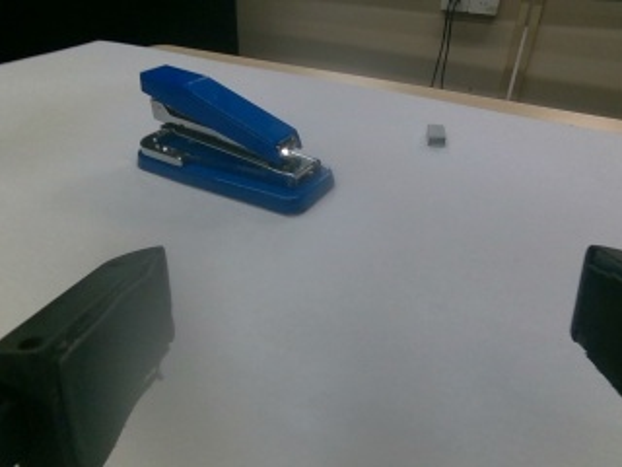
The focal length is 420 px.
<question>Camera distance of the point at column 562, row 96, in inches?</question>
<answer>About 50.9 in.</answer>
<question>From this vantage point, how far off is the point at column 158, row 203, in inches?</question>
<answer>About 10.0 in.</answer>
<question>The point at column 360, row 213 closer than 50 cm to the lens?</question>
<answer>Yes.</answer>
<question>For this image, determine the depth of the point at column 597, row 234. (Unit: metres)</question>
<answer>About 0.221 m.</answer>
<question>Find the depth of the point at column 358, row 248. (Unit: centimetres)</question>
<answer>About 21.7 cm.</answer>
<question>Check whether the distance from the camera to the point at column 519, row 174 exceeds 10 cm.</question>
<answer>Yes.</answer>
